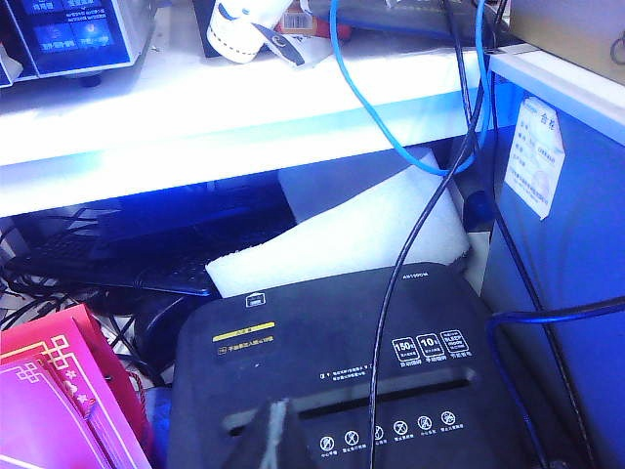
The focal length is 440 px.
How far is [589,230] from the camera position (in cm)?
32.7

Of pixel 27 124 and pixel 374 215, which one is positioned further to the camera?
pixel 374 215

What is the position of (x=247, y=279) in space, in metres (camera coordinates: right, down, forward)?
(-0.090, 0.060, 0.568)

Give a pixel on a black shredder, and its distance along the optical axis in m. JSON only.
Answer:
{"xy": [341, 370], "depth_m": 0.435}

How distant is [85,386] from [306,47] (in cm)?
40.6

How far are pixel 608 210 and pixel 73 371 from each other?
0.491 meters

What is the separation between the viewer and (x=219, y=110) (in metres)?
0.401

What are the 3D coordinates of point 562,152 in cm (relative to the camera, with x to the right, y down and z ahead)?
(18.4, -6.1, 33.8)

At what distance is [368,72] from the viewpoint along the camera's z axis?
1.386 ft

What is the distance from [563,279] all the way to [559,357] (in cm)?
8.4

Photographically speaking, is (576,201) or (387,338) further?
(387,338)

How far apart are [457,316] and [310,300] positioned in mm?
164

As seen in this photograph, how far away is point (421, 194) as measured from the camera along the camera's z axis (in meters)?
0.555

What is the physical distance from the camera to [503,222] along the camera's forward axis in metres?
0.421

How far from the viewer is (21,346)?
17.00 inches

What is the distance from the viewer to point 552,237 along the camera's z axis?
1.212 ft

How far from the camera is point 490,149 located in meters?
0.447

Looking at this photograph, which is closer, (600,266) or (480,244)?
(600,266)
